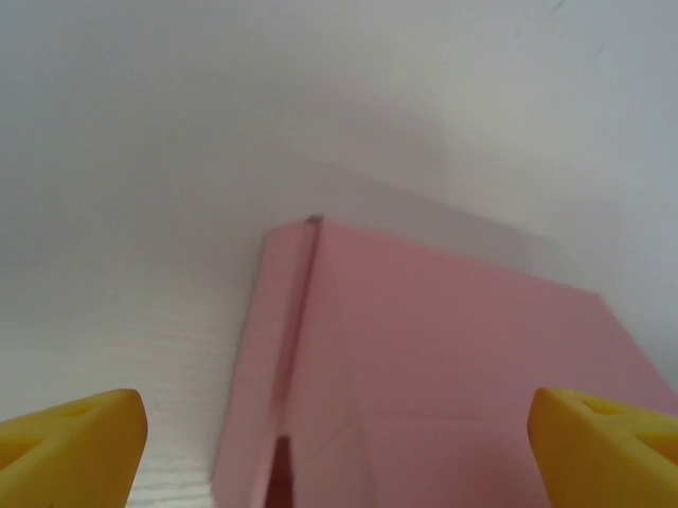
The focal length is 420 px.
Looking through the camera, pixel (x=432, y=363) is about 4.8 inches away.
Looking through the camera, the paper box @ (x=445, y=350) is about 5.0 inches away.
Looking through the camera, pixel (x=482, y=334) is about 5.5 inches away.
